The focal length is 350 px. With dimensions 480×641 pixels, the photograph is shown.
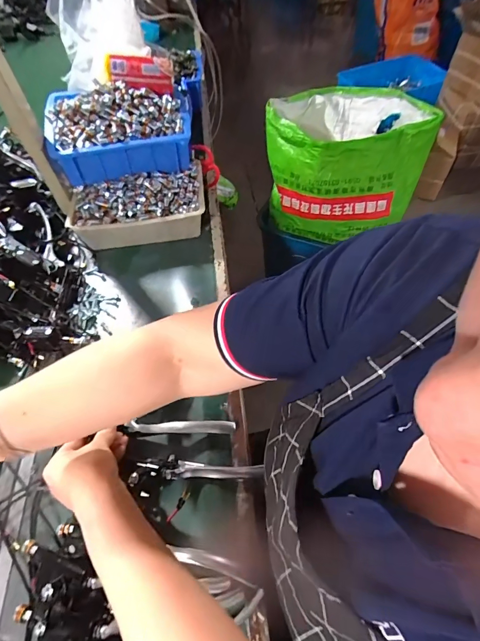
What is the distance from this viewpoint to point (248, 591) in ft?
1.209

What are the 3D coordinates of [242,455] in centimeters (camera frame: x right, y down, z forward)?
(0.3, 17.6, 45.6)

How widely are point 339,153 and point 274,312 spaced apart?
0.715 meters

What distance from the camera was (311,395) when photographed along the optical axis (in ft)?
1.031

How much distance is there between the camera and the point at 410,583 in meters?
0.196

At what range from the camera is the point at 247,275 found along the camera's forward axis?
1.790m

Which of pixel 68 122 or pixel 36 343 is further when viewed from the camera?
pixel 68 122

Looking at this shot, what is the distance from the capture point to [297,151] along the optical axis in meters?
0.900

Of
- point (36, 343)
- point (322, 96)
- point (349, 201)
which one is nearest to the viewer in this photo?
point (36, 343)

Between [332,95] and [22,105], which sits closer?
[22,105]

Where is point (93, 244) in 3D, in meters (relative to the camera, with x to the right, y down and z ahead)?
(-0.280, -0.145, 0.669)

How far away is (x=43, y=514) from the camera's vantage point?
42.4 centimetres

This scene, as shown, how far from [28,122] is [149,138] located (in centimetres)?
19.1

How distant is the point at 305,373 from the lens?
31.5 cm

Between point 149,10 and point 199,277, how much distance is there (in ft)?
4.581

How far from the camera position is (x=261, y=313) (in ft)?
0.968

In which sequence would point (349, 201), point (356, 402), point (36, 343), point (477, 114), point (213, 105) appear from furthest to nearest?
point (477, 114) → point (213, 105) → point (349, 201) → point (36, 343) → point (356, 402)

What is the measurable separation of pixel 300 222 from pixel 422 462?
0.895 meters

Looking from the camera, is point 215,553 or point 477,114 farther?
point 477,114

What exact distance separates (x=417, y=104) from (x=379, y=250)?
3.369ft

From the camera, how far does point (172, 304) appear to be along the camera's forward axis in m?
0.609

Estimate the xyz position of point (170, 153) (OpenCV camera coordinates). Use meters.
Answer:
(-0.126, -0.302, 0.634)

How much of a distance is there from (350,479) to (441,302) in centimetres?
13.9
